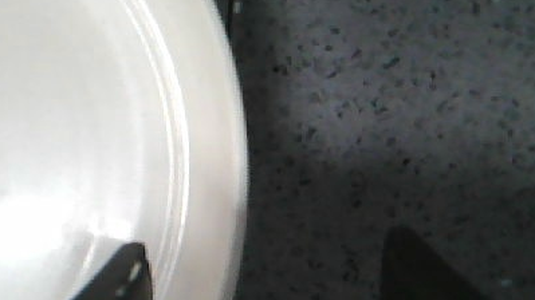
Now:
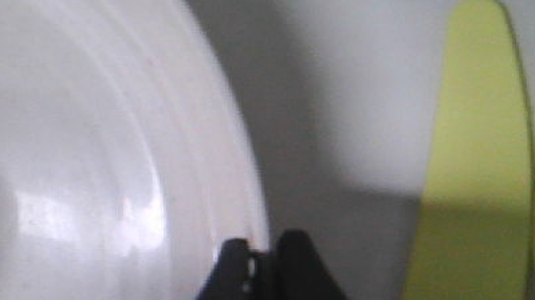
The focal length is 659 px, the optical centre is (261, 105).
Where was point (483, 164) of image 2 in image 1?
out of view
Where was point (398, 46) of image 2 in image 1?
out of view
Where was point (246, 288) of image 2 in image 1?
on the gripper
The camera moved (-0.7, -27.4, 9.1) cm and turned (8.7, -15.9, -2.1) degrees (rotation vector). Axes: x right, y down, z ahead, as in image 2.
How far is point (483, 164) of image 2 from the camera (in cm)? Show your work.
In image 1: out of view, so can't triangulate
Depth by eye ≈ 13.0 cm
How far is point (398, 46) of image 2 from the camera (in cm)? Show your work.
In image 1: out of view, so can't triangulate
Depth by eye ≈ 14.5 cm
